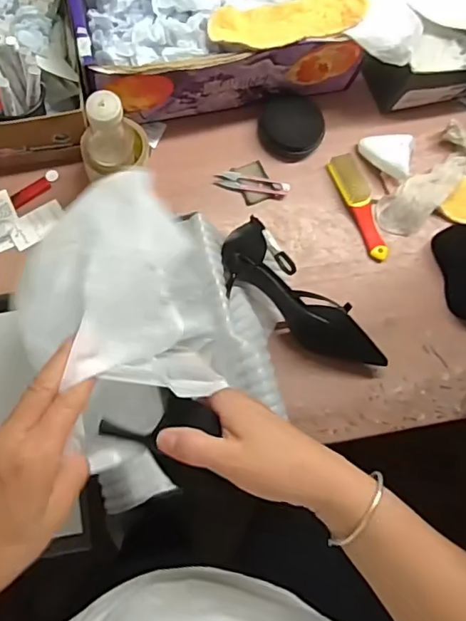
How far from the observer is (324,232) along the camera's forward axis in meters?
0.744

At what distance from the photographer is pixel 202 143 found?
76.3 cm

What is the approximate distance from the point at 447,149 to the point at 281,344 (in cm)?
39.2

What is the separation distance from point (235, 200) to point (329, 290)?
17.9 centimetres

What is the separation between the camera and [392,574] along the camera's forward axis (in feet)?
1.267

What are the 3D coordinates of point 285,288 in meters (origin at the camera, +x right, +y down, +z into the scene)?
(0.058, -0.034, 0.654)

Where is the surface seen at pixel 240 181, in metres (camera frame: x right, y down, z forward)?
(0.007, -0.191, 0.732)

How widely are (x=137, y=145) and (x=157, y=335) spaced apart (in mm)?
370

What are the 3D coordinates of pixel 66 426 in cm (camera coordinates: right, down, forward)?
(-10.3, 6.7, 31.4)

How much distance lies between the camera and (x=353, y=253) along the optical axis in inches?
29.46

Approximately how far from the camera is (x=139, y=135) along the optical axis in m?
0.649

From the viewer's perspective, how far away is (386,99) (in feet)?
2.552

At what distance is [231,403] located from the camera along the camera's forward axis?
0.400m

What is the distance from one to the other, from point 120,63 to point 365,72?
38.3 centimetres

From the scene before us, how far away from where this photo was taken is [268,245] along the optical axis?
693mm

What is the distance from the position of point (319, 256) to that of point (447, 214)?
186 millimetres

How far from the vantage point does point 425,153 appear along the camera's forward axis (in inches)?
31.78

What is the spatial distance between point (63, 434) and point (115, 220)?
24.8 centimetres

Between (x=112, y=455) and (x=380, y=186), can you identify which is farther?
(x=380, y=186)
